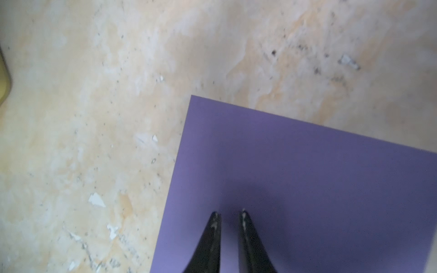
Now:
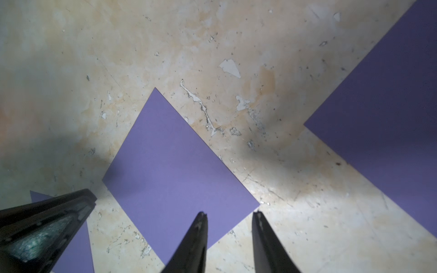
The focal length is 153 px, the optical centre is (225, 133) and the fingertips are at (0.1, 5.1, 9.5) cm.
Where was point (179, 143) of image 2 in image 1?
out of view
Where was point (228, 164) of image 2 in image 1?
out of view
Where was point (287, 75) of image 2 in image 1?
[138, 194]
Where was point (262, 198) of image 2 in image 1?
out of view
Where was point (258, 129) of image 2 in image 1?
[132, 253]
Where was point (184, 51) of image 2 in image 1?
[61, 195]
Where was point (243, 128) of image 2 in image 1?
[120, 257]
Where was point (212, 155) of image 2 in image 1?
out of view
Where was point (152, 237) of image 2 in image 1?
out of view
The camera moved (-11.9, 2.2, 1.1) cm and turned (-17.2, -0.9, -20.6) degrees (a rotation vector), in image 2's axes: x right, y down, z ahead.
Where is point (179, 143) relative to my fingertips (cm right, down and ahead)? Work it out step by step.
In image 1: out of view, so can't triangulate
Estimated depth ≈ 15.4 cm
Right of the camera = (x − centre x) × depth / focal length = (179 − 225) × 15.4 / 153 = -4.6 cm
Down from the camera = (y − centre y) × depth / focal length = (143 − 133) × 15.4 / 153 = 1.0 cm
Offset = (right, down, depth) − fingertips = (-4.6, 1.0, 15.4) − (0.1, 5.1, 9.5) = (-4.7, -4.1, 5.9) cm
Between the fingers? no
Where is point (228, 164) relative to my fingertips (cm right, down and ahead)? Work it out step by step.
In image 1: out of view, so can't triangulate
Estimated depth ≈ 14.0 cm
Right of the camera = (x − centre x) × depth / focal length = (228 − 225) × 14.0 / 153 = 0.3 cm
Down from the camera = (y − centre y) × depth / focal length = (164 − 133) × 14.0 / 153 = 2.8 cm
Offset = (right, down, depth) − fingertips = (0.3, 2.8, 14.0) − (0.1, 5.1, 9.5) = (0.2, -2.3, 4.5) cm
Between the fingers? no
